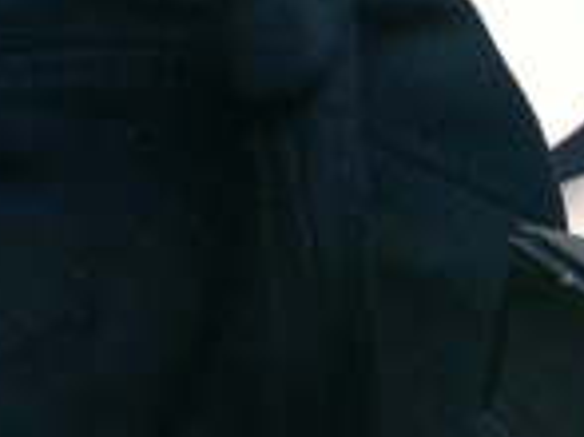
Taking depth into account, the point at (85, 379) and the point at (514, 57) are 17.5 cm apart.
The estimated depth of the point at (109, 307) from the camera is 13.8 cm.
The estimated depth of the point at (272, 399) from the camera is 12.7 cm.
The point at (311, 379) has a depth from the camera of 12.2 cm.
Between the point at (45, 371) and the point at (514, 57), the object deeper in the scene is the point at (514, 57).
